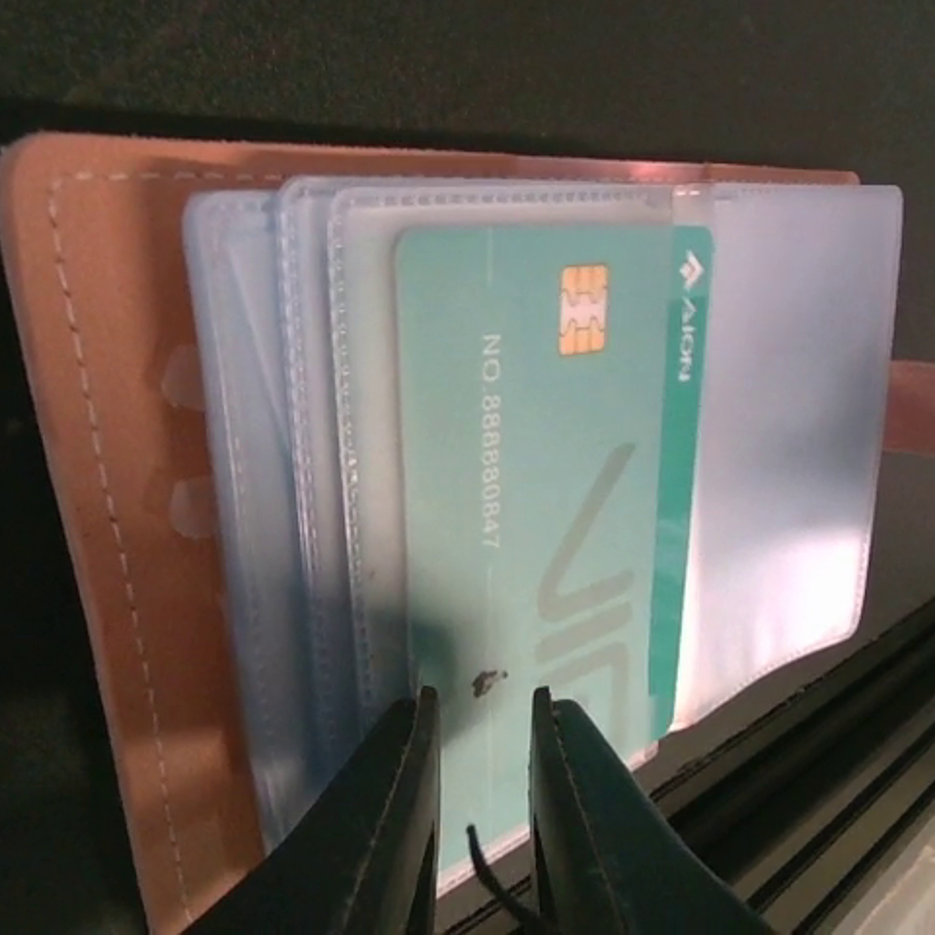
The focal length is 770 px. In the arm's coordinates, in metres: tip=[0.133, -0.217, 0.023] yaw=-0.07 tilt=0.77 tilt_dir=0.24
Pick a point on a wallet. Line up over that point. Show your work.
Wallet: at (86, 205)
Spot straight below the gripper: (469, 725)
Offset right in the picture: about -0.036 m
Offset up in the picture: about 0.062 m
Picture right, in the arm's axes = (cos(yaw), sin(yaw)) = (cos(-0.07), sin(-0.07)) = (0.998, -0.070)
Picture up, in the arm's axes = (-sin(yaw), cos(yaw)) = (0.070, 0.998)
Move = offset right * picture right + offset up * picture up = -0.036 * (0.998, -0.070) + 0.062 * (0.070, 0.998) = (-0.032, 0.064) m
Goal = tip + move = (0.133, -0.217) + (-0.032, 0.064) = (0.101, -0.153) m
Length of the move = sqrt((-0.032)^2 + 0.064^2) = 0.072 m
Lined up to begin with (within 0.02 m)? 0.072 >= 0.02, so no
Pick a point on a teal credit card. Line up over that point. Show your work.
Teal credit card: at (550, 341)
Spot straight below the gripper: (469, 725)
Offset right in the picture: about 0.011 m
Offset up in the picture: about 0.048 m
Picture right, in the arm's axes = (cos(yaw), sin(yaw)) = (cos(-0.07), sin(-0.07)) = (0.998, -0.070)
Picture up, in the arm's axes = (-sin(yaw), cos(yaw)) = (0.070, 0.998)
Move = offset right * picture right + offset up * picture up = 0.011 * (0.998, -0.070) + 0.048 * (0.070, 0.998) = (0.014, 0.047) m
Goal = tip + move = (0.133, -0.217) + (0.014, 0.047) = (0.147, -0.170) m
Length of the move = sqrt(0.014^2 + 0.047^2) = 0.049 m
Lined up to begin with (within 0.02 m)? 0.049 >= 0.02, so no
